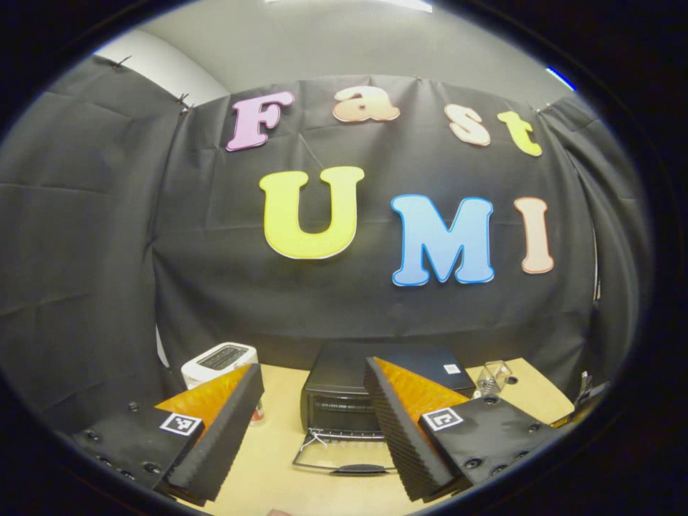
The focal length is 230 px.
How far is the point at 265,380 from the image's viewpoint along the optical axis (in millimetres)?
648

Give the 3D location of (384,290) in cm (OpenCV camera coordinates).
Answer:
(13.0, 11.6, 71.2)

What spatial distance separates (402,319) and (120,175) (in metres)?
1.248

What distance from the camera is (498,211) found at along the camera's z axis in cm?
67.0

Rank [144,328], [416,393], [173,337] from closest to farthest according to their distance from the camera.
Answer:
[416,393], [144,328], [173,337]

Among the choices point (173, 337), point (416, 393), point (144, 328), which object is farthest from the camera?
point (173, 337)

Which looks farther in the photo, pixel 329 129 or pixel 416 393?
pixel 329 129

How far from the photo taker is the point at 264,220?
729 millimetres

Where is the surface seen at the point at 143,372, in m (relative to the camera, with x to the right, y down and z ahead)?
(-0.782, 0.538, 0.543)

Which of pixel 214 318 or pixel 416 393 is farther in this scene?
pixel 214 318

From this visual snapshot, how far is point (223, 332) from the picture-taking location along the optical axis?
2.510ft

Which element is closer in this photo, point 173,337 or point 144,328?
point 144,328

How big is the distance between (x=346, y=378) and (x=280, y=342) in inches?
15.95

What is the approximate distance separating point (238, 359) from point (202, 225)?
581 mm

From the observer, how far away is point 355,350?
21.82 inches

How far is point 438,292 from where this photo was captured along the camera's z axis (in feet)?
2.292

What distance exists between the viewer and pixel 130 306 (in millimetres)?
567

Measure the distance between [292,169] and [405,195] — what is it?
402mm

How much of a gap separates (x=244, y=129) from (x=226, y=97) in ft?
1.076

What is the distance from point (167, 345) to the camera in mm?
752

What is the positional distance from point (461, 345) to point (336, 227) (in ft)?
2.138

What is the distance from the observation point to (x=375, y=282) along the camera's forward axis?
0.712 m

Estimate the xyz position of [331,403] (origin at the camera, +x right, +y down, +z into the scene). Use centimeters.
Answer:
(-1.3, 39.7, 44.8)
